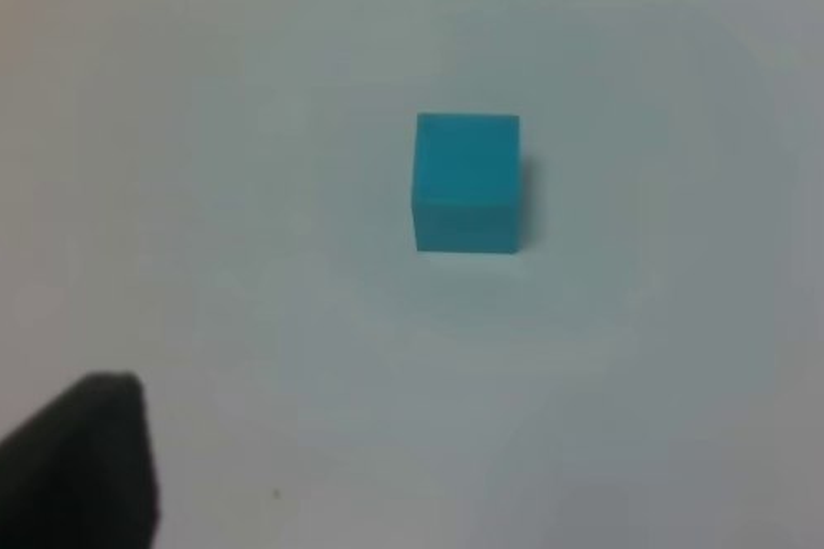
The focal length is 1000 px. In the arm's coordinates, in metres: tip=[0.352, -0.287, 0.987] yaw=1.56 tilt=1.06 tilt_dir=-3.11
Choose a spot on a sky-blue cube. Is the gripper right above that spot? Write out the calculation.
Sky-blue cube: pixel (467, 181)
Going straight down, the gripper lands: below the image
Gap right in the image ≈ -0.004 m
Gap up in the image ≈ 0.175 m
Image right, in the arm's axes = (cos(yaw), sin(yaw)) = (cos(1.56), sin(1.56)) = (0.011, 1.000)
Image up, in the arm's axes = (-sin(yaw), cos(yaw)) = (-1.000, 0.011)
Move = gap right · image right + gap up · image up = -0.004 · (0.011, 1.000) + 0.175 · (-1.000, 0.011) = (-0.175, -0.002) m
New position = tip + move = (0.352, -0.287) + (-0.175, -0.002) = (0.177, -0.289) m
Distance to move = √((-0.175)² + (-0.002)²) = 0.175 m
Lined up (within 0.02 m)? 0.175 ≥ 0.02, so no
